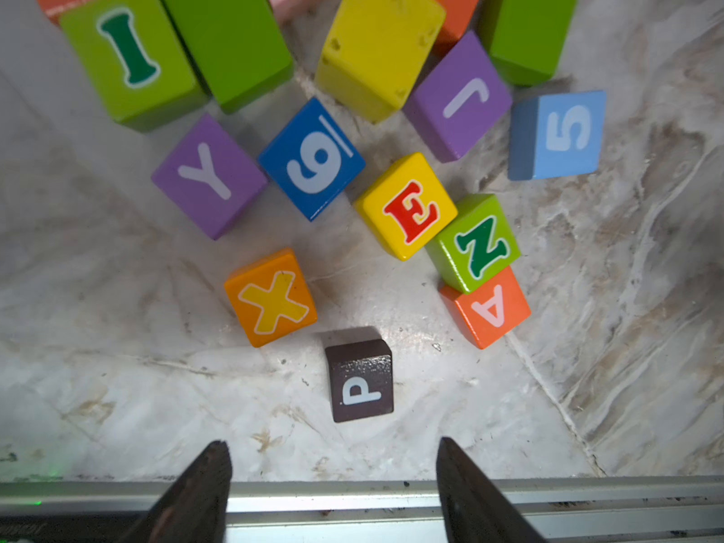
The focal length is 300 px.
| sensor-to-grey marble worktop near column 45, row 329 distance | 0.112 m |
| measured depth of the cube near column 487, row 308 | 0.143 m |
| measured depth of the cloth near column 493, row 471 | cloth not visible |
